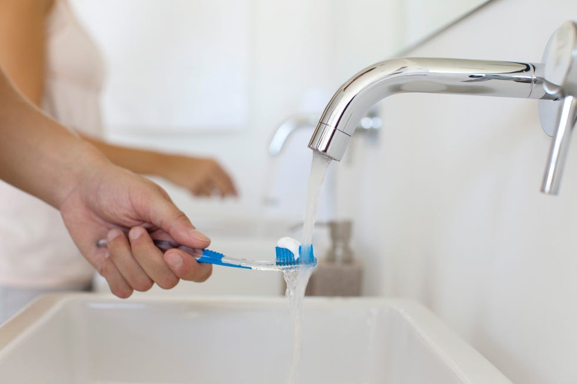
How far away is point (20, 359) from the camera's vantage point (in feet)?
1.20

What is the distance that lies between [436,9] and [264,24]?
833mm

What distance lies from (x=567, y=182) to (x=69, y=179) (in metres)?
0.40

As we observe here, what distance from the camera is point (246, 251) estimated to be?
2.93ft

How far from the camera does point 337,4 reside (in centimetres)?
127

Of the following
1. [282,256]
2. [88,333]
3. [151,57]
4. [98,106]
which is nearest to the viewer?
[282,256]

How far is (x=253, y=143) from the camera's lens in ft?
4.37

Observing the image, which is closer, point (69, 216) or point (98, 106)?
point (69, 216)

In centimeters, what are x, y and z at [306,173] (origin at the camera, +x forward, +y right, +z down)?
(131, 5, -5)

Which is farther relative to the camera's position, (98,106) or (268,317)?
(98,106)

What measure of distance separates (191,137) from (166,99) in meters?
0.12

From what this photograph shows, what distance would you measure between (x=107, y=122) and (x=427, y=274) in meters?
1.05

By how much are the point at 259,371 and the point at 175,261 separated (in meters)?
0.14

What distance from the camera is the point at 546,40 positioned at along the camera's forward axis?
327mm

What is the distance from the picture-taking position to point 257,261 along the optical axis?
1.22 feet

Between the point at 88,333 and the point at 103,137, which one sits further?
the point at 103,137

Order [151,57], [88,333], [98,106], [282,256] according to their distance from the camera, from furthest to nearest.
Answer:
[151,57] → [98,106] → [88,333] → [282,256]

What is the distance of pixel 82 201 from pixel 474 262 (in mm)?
353

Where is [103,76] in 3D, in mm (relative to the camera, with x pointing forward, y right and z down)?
(902, -331, -207)

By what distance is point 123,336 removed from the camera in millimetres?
455

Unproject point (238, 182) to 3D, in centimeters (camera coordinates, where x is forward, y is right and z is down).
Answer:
(135, -13, -3)

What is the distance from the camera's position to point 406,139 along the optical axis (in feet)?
2.07

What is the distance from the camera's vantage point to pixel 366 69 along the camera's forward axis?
0.29m
